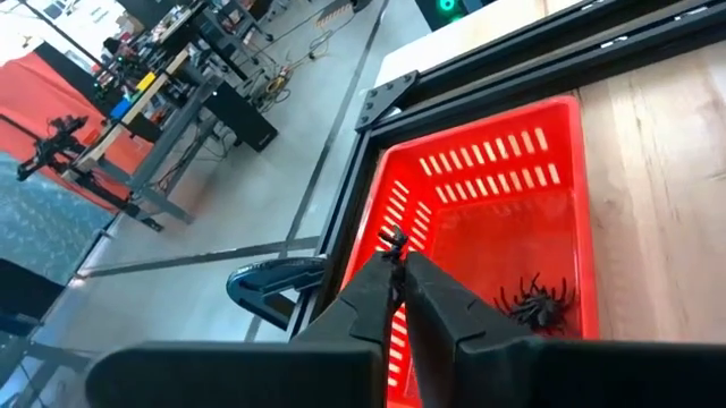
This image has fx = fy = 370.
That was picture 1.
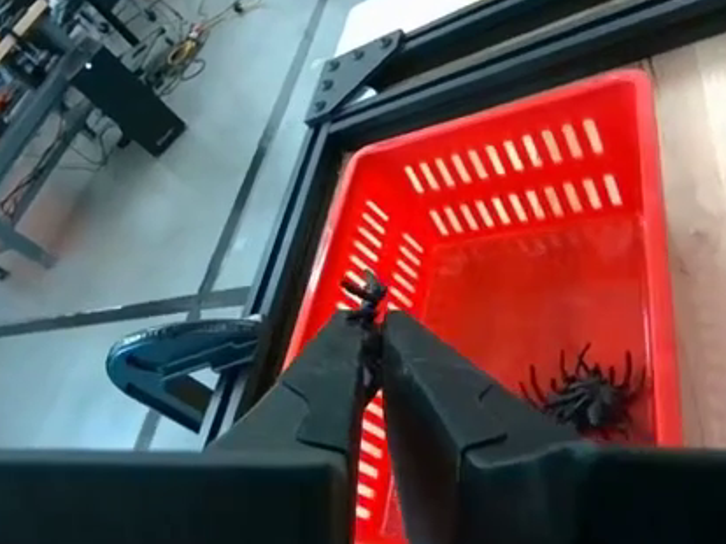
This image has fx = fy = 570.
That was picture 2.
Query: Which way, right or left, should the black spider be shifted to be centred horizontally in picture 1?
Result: Left
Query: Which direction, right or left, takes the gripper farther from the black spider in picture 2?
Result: Left
